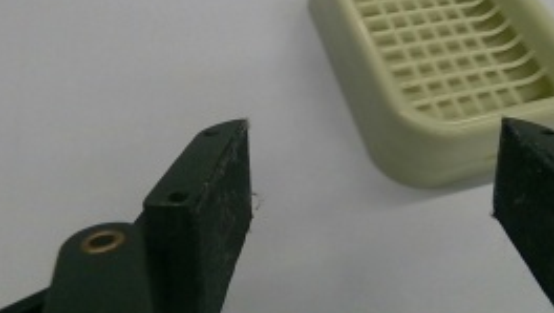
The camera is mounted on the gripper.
pixel (99, 141) distance from lens = 18.0 cm
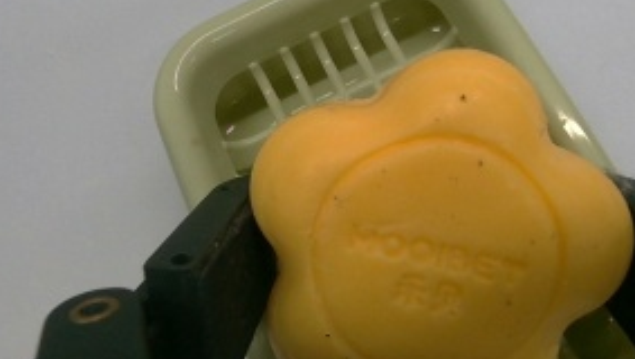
pixel (243, 153) distance from lens = 13.0 cm
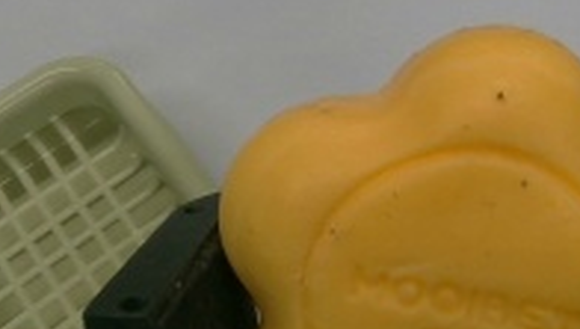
pixel (329, 66) distance from lens = 22.5 cm
